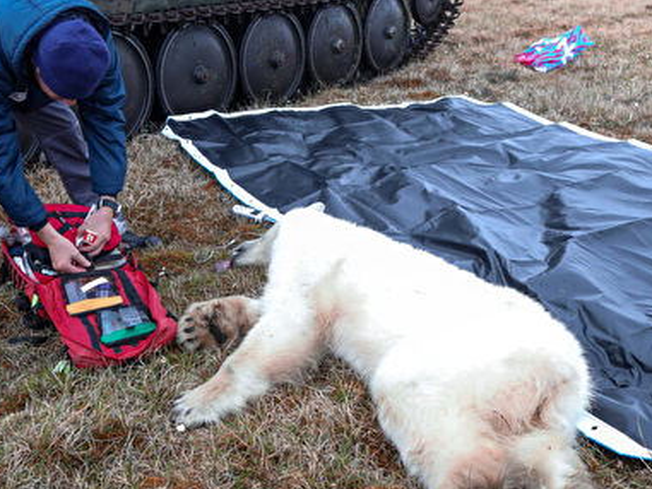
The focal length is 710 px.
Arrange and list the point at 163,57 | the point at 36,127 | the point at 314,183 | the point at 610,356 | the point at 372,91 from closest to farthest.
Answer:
the point at 610,356 < the point at 36,127 < the point at 314,183 < the point at 163,57 < the point at 372,91

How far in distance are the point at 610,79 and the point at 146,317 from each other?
6.91 meters

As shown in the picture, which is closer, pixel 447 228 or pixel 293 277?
pixel 293 277

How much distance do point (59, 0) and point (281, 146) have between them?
302 cm

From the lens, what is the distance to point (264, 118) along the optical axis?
6.44m

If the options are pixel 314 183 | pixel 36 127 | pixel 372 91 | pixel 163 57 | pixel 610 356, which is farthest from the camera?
pixel 372 91

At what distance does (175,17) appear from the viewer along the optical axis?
21.1ft

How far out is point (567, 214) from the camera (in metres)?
4.34

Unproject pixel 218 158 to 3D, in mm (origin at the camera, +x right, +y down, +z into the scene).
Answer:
(-847, -675, 5564)

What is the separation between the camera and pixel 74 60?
2663 millimetres

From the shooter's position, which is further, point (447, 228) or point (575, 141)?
point (575, 141)

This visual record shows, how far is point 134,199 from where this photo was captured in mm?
4894

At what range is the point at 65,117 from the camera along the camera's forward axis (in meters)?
3.97

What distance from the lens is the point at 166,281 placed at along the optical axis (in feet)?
12.6

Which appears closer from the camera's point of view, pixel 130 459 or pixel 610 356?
pixel 130 459

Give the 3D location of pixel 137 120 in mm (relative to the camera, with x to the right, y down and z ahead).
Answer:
(-1724, -1132, 6476)

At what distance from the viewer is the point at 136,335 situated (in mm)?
3015

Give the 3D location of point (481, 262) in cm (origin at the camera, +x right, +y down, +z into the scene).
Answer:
(84, 10, 390)

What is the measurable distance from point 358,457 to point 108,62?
183cm

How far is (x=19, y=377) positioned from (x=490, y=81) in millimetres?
6725

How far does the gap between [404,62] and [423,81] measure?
3.81 ft

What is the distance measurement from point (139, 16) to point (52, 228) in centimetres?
361

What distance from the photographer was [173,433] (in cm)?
264
